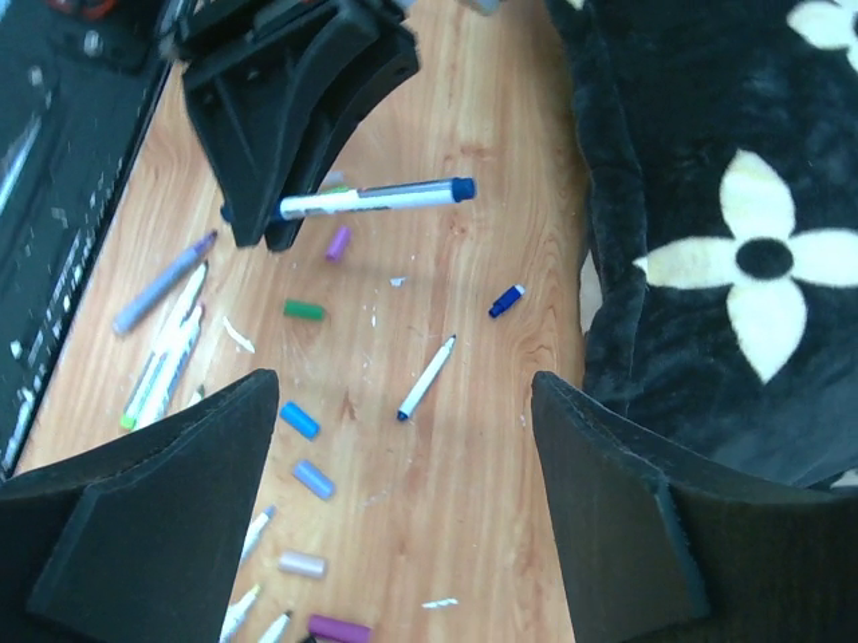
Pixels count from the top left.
- How far forward until the jaws are level with the purple cap at (x=341, y=240)?
- 25.0 cm from the fingertips.
- What's the camera depth reading for the white pen at (x=443, y=355)?
- 43.5 cm, roughly.
- Does the white pen at (x=443, y=355) appear on the right-hand side relative to the gripper?
- yes
- Where is the purple cap at (x=341, y=240) left-right relative to the gripper fingers, and how far?
- Probably 6.4 cm to the left.
